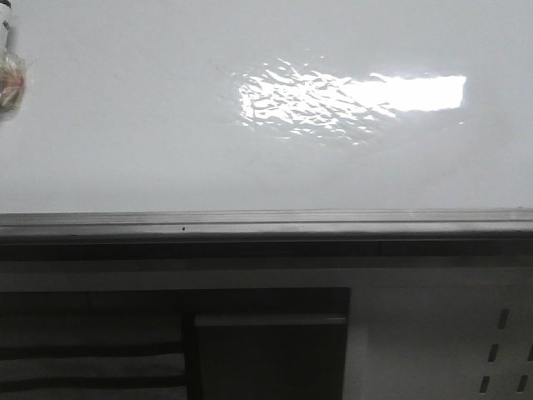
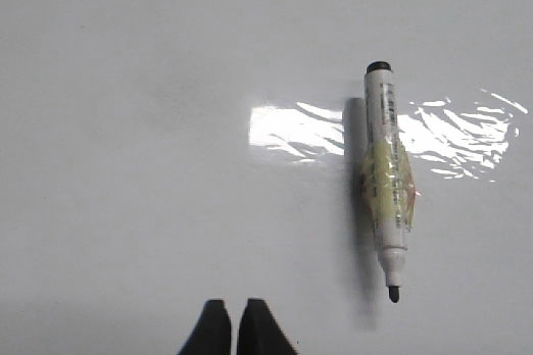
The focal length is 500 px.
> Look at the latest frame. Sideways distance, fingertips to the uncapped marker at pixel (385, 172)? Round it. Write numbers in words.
right by eight centimetres
